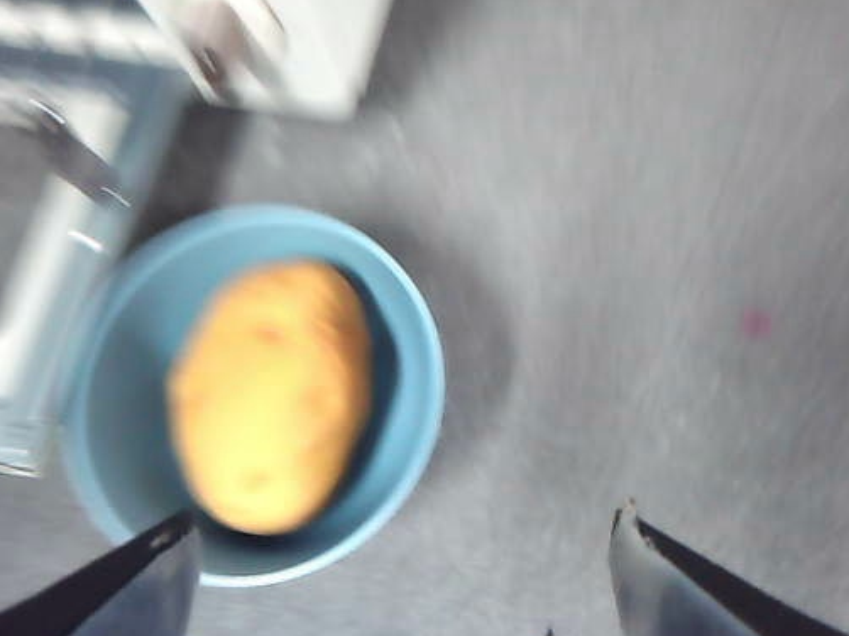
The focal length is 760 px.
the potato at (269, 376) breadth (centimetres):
6.7
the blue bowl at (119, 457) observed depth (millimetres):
259
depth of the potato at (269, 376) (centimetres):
24.0
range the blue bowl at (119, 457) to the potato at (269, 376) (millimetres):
63
